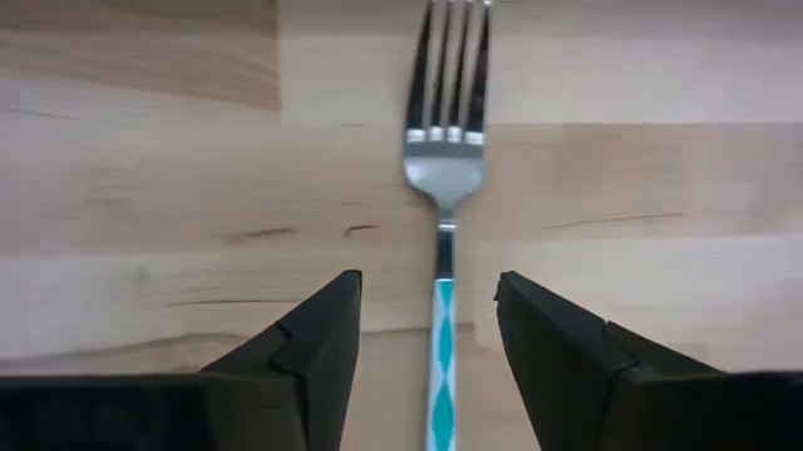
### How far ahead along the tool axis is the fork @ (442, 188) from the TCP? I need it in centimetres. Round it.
5 cm in the pointing direction.

